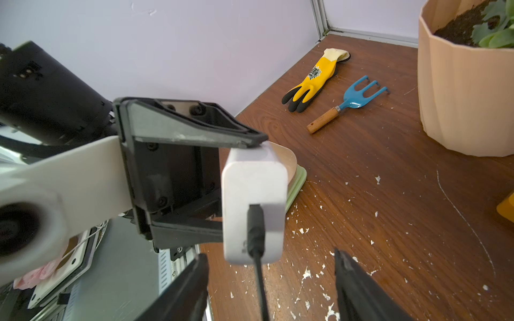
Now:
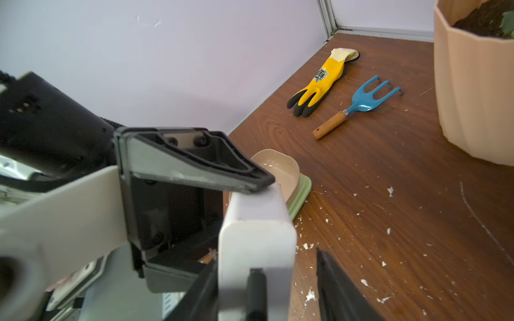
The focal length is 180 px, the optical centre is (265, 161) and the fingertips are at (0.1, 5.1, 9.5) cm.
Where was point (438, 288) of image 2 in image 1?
[417, 259]
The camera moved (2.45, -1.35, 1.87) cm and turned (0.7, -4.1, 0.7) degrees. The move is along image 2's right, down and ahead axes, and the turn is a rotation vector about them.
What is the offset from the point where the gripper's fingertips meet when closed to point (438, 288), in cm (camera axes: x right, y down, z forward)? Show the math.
In image 1: (417, 259)
Lens distortion: small
With the camera's turn undone = (417, 259) rotated by (-0.7, 4.1, -0.7) degrees = (443, 267)
Disparity in y = 267 - 288 = -21 px
Pixels from centre = 267 - 161 = 106 px
Depth = (focal length × move down - pixels from centre × move ahead) / disparity = (180 × (-1.35) - 106 × 1.87) / (-21) = (-243 - 198.22) / (-21) = -441.22 / (-21) = 21.0 cm
Right of the camera ≈ 20.2 cm
Down from the camera ≈ 13.9 cm
Offset = (right, down, depth) - fingertips = (20.2, 13.9, 21.0) - (0.1, 5.1, 9.5) = (20.1, 8.8, 11.5) cm
Between the fingers? no
